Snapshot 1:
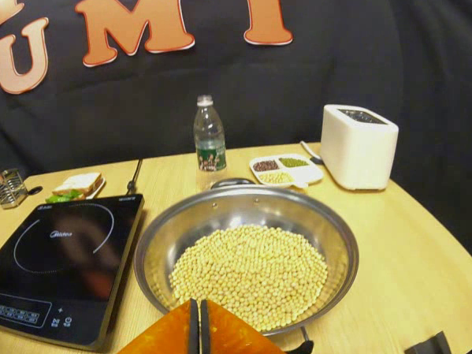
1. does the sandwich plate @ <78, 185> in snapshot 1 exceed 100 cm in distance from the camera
No.
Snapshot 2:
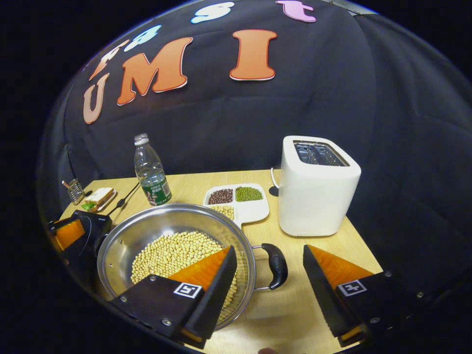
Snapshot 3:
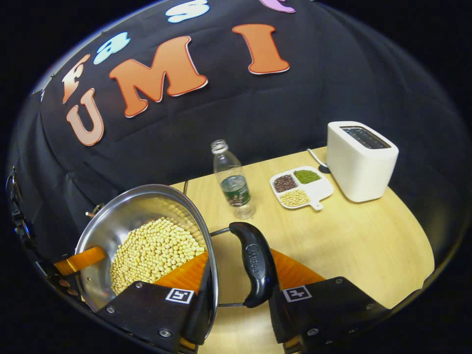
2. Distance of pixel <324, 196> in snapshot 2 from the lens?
19.8 cm, roughly.
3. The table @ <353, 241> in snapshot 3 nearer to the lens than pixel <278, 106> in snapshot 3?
Yes.
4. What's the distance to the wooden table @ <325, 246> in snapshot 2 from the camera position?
I'd estimate 22.3 cm.
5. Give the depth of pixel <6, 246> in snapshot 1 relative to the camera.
Approximately 26.7 cm.
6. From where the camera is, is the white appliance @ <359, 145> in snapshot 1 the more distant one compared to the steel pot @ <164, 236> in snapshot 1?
Yes.
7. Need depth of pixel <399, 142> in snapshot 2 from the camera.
33.9 cm.
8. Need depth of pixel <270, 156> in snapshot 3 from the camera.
67.5 cm.
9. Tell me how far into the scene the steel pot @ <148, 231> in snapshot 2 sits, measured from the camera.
26.5 cm or so.
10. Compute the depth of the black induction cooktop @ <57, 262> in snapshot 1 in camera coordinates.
24.9 cm from the camera.
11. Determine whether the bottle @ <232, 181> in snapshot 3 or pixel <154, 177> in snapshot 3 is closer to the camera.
That would be the bottle @ <232, 181> in snapshot 3.
